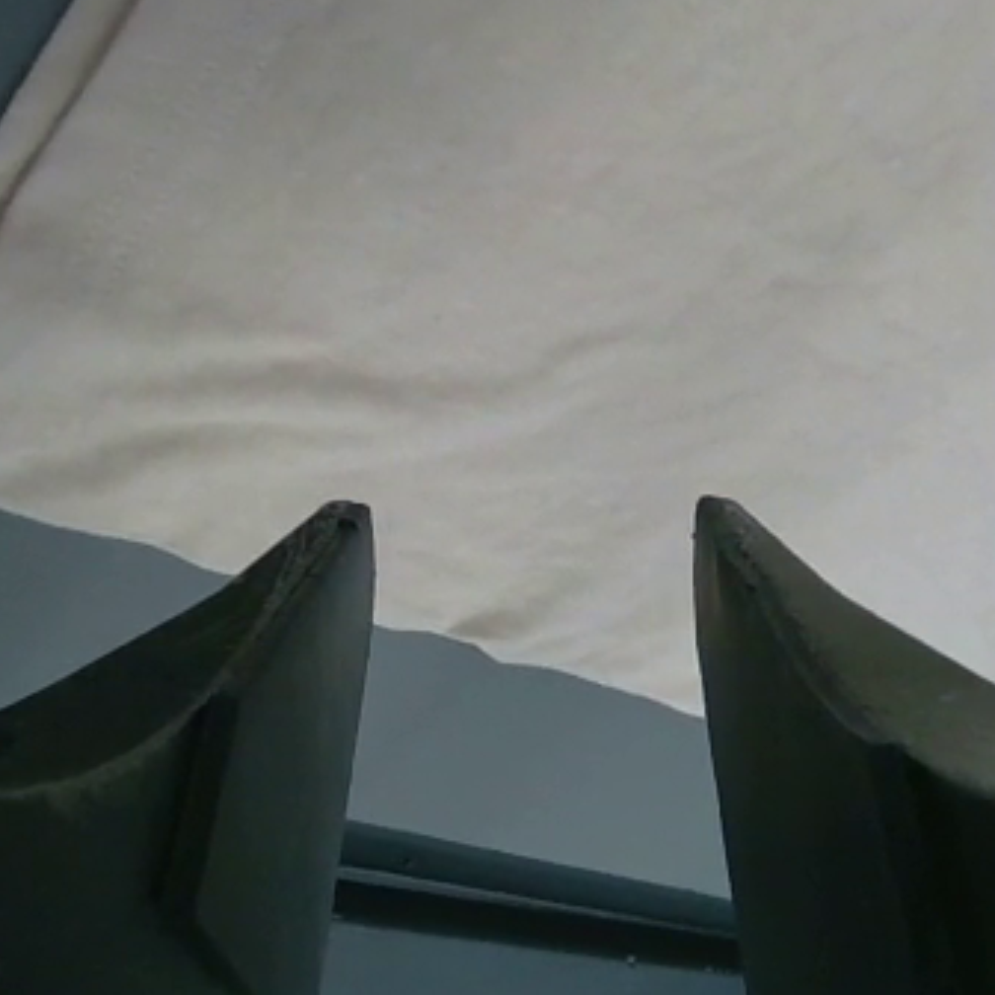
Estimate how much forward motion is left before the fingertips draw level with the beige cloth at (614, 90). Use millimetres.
97 mm from the fingertips.
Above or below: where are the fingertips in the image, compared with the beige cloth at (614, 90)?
In the image, the fingertips are below the beige cloth at (614, 90).
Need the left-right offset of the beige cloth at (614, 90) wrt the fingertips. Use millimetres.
15 mm to the right, approximately.
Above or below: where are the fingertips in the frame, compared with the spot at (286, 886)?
The fingertips appear above the spot at (286, 886) in the frame.
